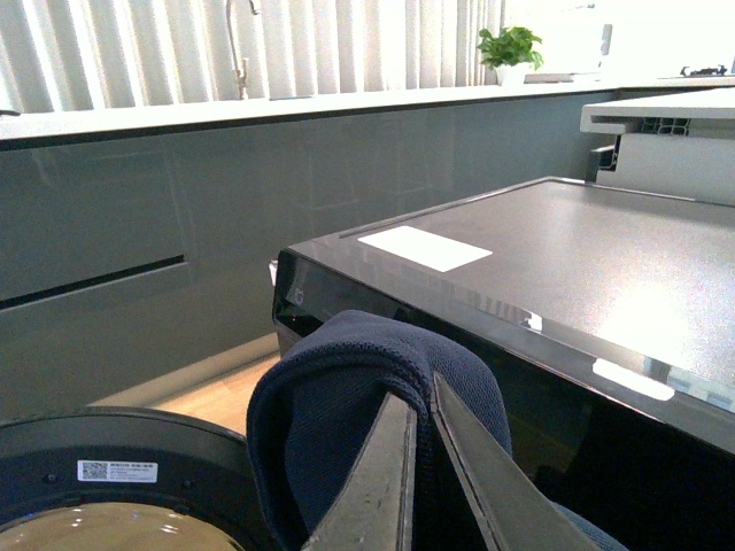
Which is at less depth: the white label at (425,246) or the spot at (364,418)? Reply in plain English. Comparing the white label at (425,246) with the spot at (364,418), the nearer to the camera is the spot at (364,418).
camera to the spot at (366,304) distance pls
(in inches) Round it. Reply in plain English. The spot at (366,304) has a depth from the camera of 16 in.
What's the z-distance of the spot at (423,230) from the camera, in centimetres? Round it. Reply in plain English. The range from the camera to the spot at (423,230) is 54 cm.
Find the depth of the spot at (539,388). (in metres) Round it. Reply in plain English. From the viewpoint of this photo, the spot at (539,388) is 0.27 m away.
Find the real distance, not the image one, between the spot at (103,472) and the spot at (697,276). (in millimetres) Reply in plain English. Going straight from the spot at (103,472) to the spot at (697,276) covers 607 mm.
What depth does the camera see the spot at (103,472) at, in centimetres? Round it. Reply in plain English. From the viewpoint of this photo, the spot at (103,472) is 47 cm away.
